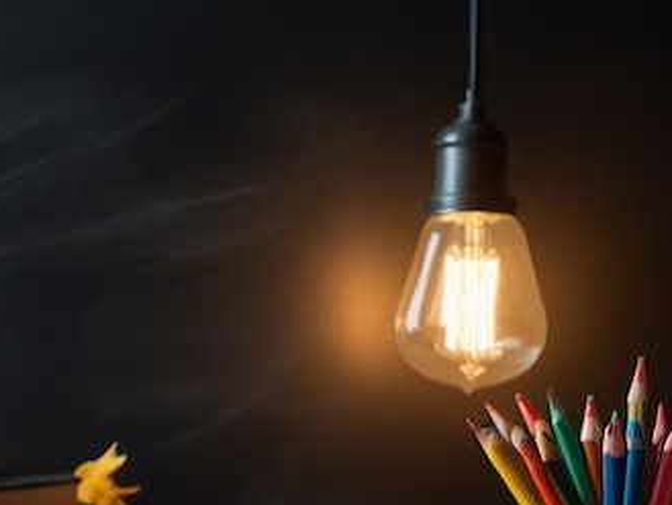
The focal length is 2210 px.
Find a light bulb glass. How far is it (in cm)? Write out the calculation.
Pixel: (470, 301)
Edges: (466, 393), (474, 211)
Span in the image = sqrt((474 - 466)^2 + (393 - 211)^2) = 182 px
Actual span ≈ 7.4 cm
Distance = focal length * actual span / span in the image = 2210 * 7.4 / 182 = 89.9 cm
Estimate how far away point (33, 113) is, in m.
0.96
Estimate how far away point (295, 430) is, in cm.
96.5
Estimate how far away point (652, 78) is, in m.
0.94
